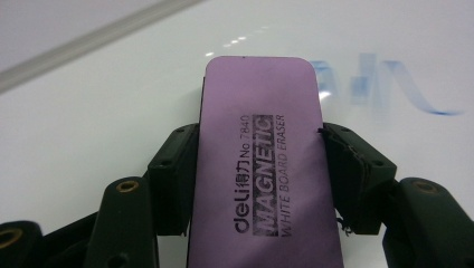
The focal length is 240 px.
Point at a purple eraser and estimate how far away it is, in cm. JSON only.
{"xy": [264, 225], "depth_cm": 7.5}
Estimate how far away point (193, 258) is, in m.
0.071
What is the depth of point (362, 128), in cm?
12.7
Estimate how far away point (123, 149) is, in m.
0.129
